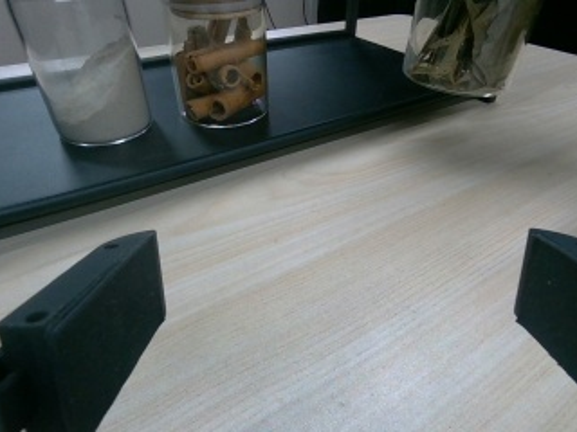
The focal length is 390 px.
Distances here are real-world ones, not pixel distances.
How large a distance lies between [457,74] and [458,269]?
0.146 meters

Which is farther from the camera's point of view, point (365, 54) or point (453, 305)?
point (365, 54)

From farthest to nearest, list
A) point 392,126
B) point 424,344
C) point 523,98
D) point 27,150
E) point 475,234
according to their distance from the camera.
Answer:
point 523,98
point 392,126
point 27,150
point 475,234
point 424,344

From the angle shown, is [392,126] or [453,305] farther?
[392,126]

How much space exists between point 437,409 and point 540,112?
1.041ft

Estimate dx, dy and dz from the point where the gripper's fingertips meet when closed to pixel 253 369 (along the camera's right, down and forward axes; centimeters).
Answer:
(-2.8, 4.8, 2.8)

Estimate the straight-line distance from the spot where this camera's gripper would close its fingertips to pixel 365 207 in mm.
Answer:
113

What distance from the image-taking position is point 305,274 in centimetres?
18.0

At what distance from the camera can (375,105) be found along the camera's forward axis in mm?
316

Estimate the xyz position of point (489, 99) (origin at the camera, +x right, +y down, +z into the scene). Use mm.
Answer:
(189, -109, 357)

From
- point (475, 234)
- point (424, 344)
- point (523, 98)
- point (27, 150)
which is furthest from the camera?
point (523, 98)

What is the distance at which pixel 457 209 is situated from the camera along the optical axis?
0.220 metres

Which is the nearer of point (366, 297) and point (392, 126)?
point (366, 297)

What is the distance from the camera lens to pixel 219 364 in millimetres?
143

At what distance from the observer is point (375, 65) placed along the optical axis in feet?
1.336

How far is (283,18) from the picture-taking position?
1.519 meters

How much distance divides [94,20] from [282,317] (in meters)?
0.193

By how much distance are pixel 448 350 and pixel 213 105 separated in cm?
21.5

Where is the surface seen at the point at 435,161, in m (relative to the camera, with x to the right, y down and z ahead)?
(0.102, -0.038, 0.266)

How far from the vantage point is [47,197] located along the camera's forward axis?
205 millimetres

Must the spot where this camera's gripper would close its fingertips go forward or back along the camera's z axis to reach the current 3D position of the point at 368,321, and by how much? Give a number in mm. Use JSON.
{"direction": "forward", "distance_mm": 44}

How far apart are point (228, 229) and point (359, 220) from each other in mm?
71

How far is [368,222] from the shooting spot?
0.693ft

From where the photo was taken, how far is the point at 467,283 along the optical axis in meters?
0.174

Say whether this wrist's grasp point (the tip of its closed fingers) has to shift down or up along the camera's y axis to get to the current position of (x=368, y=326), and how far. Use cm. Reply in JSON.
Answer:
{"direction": "down", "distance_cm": 3.7}

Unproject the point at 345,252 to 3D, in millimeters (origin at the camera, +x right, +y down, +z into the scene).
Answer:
(28, 18, 191)

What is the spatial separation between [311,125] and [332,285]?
148mm
